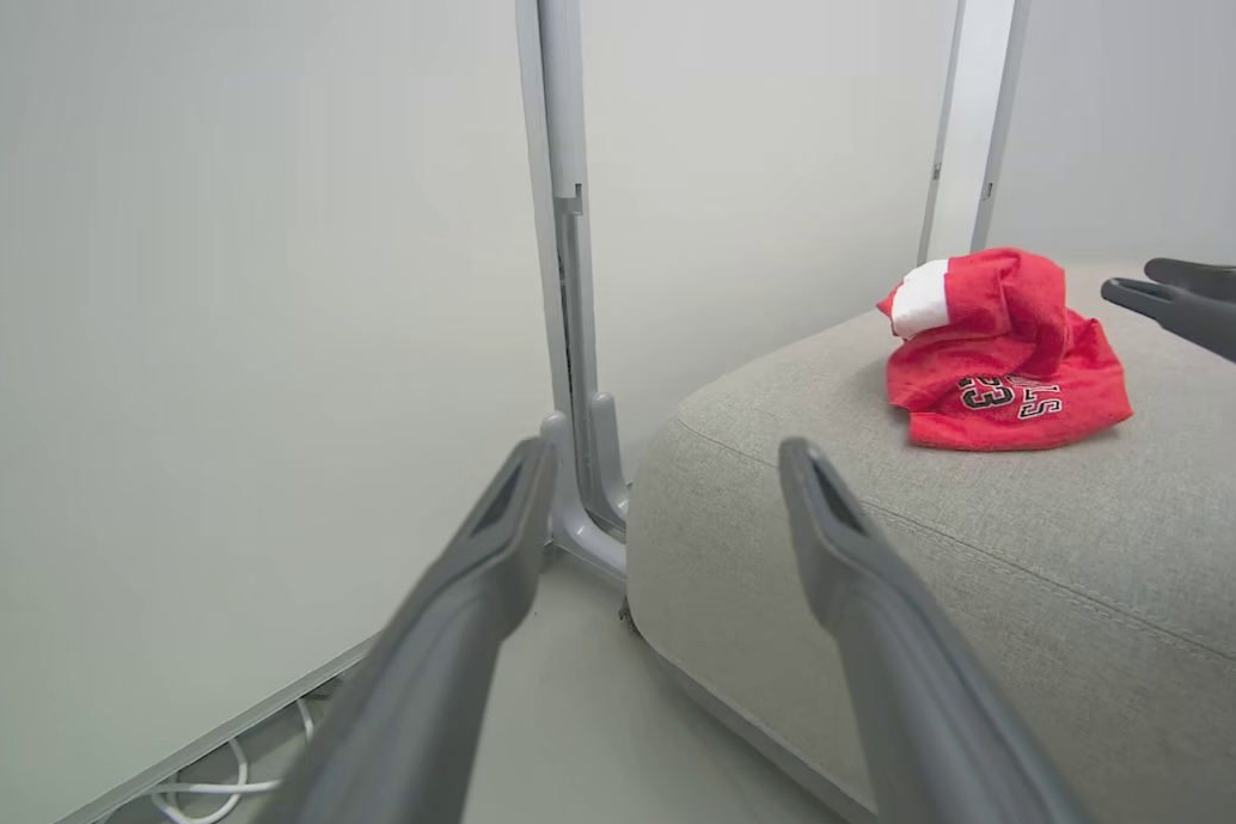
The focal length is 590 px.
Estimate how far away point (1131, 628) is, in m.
0.286
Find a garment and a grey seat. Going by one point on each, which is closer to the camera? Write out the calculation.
Garment: at (1003, 362), depth ~ 40.2 cm
Grey seat: at (1189, 578), depth ~ 29.0 cm
Comparison: 29.0 < 40.2
Closer to the camera: grey seat
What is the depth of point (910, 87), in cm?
119.7
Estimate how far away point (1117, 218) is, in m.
1.107
